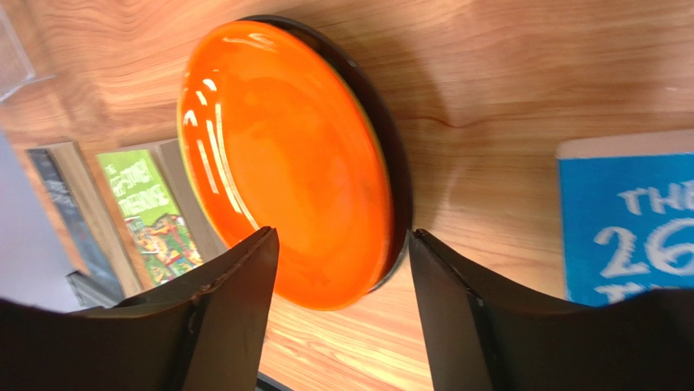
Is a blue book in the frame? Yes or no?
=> Yes
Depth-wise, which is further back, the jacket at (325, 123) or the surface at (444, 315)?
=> I can't tell, because I don't see any jacket.
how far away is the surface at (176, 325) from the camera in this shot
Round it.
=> Somewhere near 6 cm.
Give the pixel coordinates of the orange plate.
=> (286, 162)
